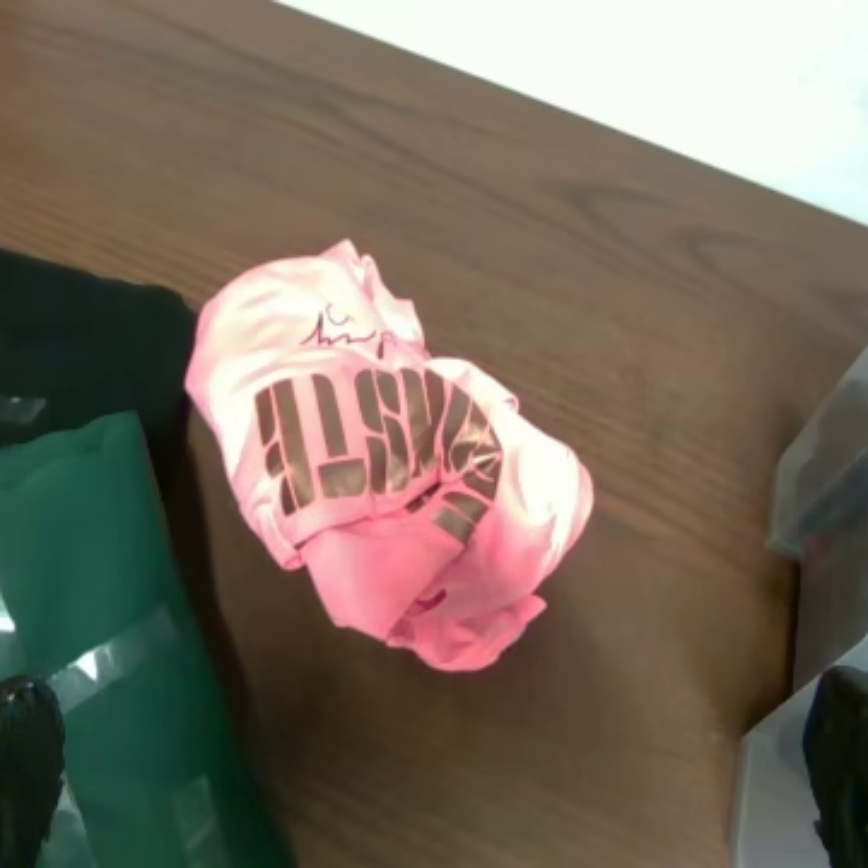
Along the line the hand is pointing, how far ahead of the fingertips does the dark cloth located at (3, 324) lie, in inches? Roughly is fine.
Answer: Something like 10 in.
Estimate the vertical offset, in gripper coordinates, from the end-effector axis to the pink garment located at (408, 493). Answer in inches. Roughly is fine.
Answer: It's 4 in down.
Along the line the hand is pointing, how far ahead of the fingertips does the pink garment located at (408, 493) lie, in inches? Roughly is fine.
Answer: Something like 8 in.
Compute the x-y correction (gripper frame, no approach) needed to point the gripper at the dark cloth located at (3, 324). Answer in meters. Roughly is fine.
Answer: It's 0.18 m to the left and 0.03 m down.
